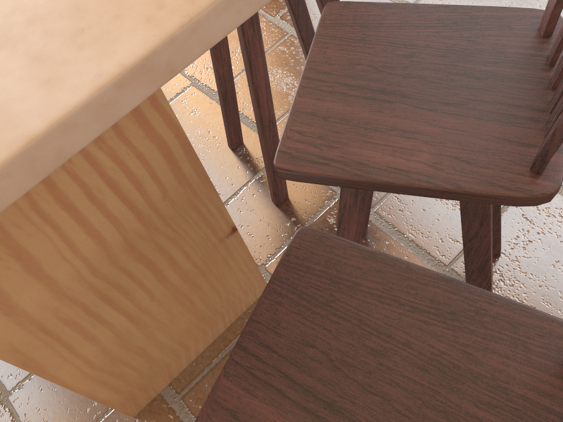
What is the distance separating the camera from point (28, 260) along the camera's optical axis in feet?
3.15

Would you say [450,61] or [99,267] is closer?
[450,61]

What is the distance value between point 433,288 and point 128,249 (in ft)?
2.15

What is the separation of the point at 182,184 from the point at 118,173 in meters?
0.17

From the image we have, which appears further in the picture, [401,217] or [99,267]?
[401,217]

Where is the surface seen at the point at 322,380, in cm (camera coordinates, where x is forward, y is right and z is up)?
(69, 5, -21)

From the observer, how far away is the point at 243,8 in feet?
1.60

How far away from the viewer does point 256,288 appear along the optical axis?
164 centimetres

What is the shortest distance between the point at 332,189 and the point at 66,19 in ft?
4.59

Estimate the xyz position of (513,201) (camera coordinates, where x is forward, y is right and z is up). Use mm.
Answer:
(772, 327, 13)

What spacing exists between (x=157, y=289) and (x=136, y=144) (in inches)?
17.1

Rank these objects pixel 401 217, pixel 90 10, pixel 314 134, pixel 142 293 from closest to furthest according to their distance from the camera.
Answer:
pixel 90 10
pixel 314 134
pixel 142 293
pixel 401 217

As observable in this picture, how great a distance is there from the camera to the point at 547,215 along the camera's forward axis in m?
1.64

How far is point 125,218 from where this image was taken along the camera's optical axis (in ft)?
3.50

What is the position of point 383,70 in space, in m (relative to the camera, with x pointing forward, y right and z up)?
(0.92, 0.17, 0.24)

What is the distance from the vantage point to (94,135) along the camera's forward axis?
0.46 m

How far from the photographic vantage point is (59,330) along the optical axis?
44.4 inches

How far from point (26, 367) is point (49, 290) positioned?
0.67ft

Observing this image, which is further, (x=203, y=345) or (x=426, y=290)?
(x=203, y=345)

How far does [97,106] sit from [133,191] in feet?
2.00

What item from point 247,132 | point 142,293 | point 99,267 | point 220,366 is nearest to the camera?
point 99,267

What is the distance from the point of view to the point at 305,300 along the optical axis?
74cm

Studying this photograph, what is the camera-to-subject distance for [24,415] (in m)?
1.64
